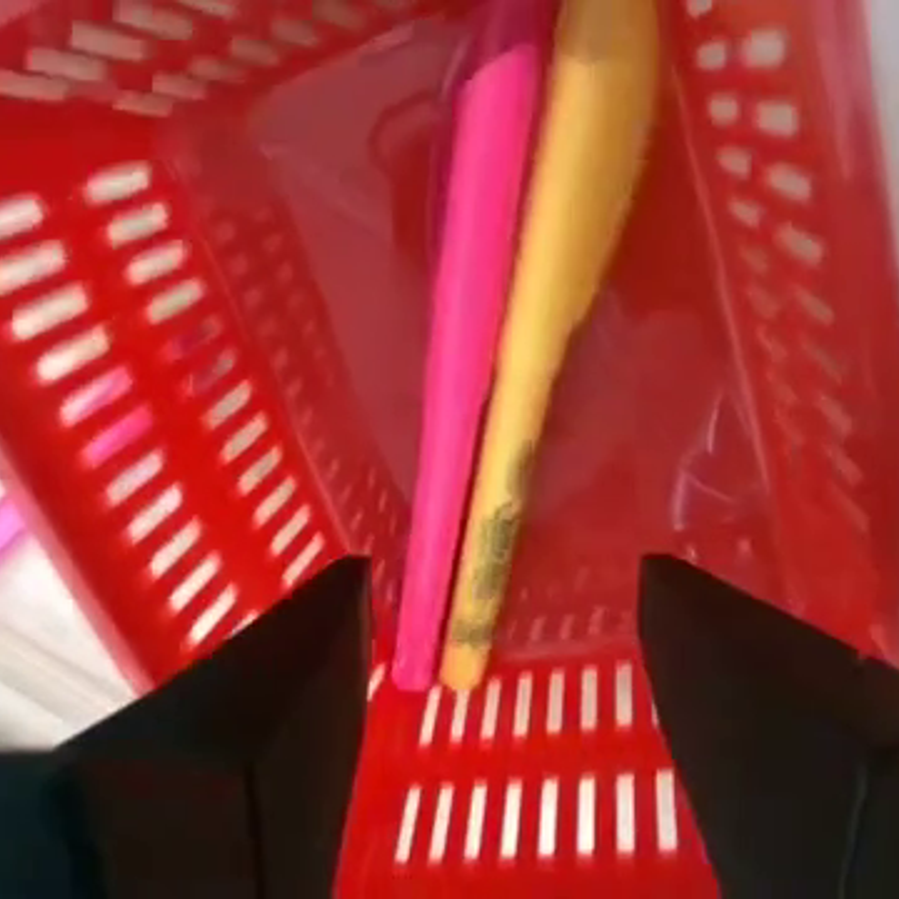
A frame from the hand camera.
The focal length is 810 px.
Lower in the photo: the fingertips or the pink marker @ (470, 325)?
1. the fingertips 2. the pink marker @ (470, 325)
1.
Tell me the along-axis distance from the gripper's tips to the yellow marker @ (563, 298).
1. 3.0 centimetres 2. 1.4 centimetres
1.
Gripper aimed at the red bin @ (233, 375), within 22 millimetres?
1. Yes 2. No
2.
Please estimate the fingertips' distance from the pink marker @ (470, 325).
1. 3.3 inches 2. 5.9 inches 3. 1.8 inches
3.
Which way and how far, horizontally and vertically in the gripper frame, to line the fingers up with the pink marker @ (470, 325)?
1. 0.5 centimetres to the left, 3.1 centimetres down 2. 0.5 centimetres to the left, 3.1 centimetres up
2.
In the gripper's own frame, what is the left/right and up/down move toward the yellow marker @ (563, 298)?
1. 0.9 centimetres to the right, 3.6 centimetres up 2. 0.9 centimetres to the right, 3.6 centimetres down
1.
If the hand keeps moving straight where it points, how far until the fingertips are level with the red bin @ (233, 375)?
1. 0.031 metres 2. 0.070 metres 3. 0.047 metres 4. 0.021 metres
3.
